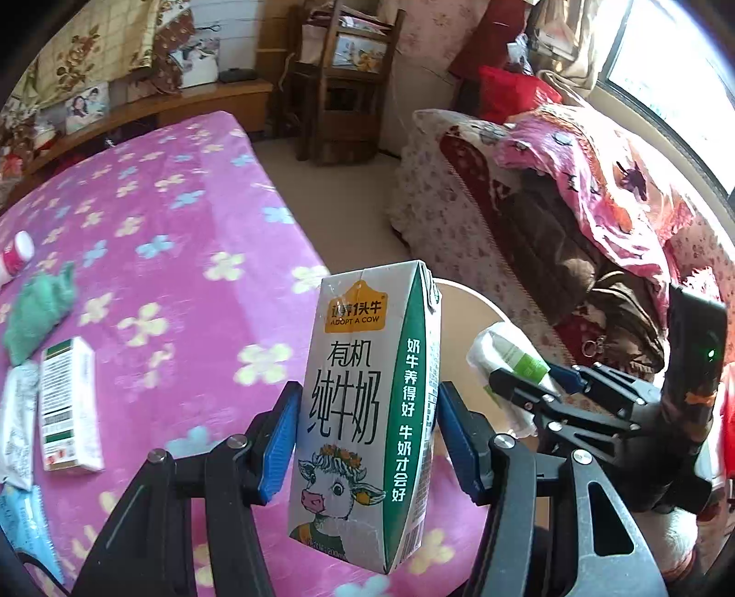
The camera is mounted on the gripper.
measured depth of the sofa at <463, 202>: 66.7 centimetres
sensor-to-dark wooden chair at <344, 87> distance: 102.7 centimetres
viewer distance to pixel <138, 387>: 15.7 centimetres
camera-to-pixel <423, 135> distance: 69.2 centimetres
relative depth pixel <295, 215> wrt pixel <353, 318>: 89.1 centimetres
